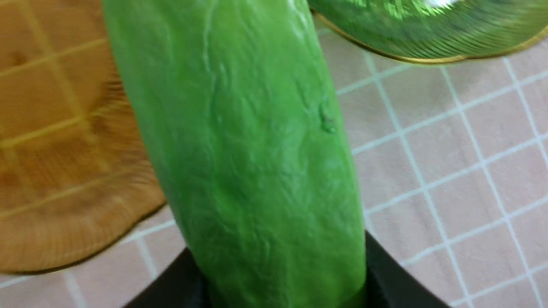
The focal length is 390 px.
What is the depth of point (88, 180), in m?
0.227
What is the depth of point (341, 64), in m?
0.254
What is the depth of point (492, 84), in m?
0.271
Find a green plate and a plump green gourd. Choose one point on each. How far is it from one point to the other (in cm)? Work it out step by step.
Green plate: pixel (419, 31), depth ≈ 25.5 cm
Plump green gourd: pixel (221, 62), depth ≈ 7.0 cm
Offset in the image plane ≈ 12.4 cm
Depth offset = 25.5 − 7.0 = 18.5 cm
Distance = √(offset in the image plane² + depth offset²) = √(12.4² + 18.5²) = 22.3 cm
